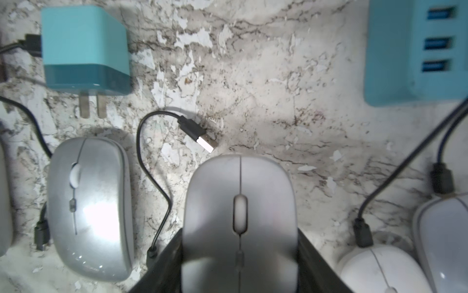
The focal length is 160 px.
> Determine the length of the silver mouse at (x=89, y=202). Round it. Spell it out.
ten centimetres
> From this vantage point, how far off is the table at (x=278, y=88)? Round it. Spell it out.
twelve centimetres
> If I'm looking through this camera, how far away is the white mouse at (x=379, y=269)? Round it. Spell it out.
eleven centimetres
